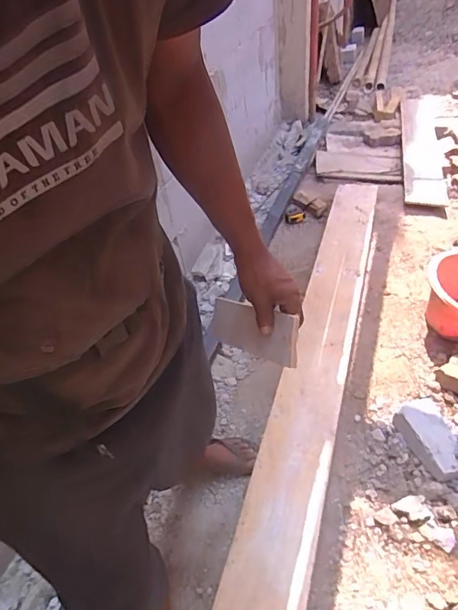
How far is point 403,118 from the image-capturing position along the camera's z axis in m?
2.412

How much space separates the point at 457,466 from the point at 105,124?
3.749ft

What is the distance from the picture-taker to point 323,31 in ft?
7.947

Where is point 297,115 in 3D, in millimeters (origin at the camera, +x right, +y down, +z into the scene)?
(368, -1013, 2427)

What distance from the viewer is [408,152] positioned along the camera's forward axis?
2.196m

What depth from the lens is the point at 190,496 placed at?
1.159 metres

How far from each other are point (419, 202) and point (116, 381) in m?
1.788

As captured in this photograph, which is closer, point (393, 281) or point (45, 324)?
point (45, 324)

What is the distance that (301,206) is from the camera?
195.2 centimetres

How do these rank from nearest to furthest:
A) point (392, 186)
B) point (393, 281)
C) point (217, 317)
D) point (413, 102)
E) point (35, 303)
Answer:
point (35, 303), point (217, 317), point (393, 281), point (392, 186), point (413, 102)

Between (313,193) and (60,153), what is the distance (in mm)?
1858

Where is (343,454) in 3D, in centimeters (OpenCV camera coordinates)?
(29.9, 39.0, 118.9)

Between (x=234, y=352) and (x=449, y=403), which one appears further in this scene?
(x=234, y=352)

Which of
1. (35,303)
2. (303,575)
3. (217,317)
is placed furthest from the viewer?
(303,575)

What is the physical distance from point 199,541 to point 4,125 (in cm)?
107.4

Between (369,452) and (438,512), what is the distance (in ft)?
0.665

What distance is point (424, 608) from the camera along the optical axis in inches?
35.92

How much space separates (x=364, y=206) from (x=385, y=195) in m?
0.251

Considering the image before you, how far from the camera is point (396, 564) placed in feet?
3.238

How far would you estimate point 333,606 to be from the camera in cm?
94.1

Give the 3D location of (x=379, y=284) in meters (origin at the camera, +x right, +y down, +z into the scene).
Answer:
(0.526, -0.072, 1.587)

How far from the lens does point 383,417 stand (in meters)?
1.238

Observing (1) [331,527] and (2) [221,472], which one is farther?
(2) [221,472]
